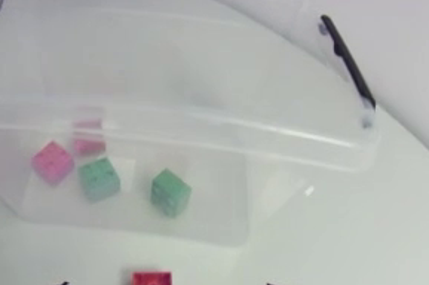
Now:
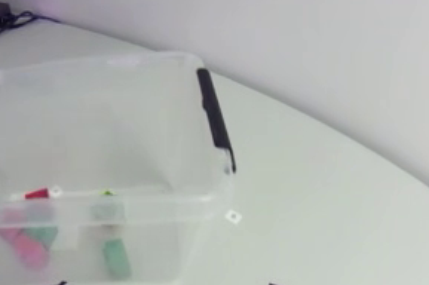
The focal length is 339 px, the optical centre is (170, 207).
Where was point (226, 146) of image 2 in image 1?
[369, 97]
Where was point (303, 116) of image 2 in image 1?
hidden
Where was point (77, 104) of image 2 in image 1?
[167, 24]
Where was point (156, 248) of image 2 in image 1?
[253, 202]
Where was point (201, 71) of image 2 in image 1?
[324, 18]
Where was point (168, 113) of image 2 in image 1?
[266, 58]
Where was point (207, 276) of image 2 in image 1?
[276, 247]
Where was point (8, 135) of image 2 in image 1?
[71, 46]
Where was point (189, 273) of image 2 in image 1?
[258, 241]
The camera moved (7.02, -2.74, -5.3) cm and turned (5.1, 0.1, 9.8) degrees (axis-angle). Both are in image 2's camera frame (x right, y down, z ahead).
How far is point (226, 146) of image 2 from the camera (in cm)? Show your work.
Match in image 1: (369, 97)
Lens distortion: too large to triangulate
Estimated depth ≈ 23.1 cm
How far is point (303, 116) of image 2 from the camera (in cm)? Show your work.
Match in image 1: hidden, so can't triangulate
Estimated depth ≈ 53.4 cm
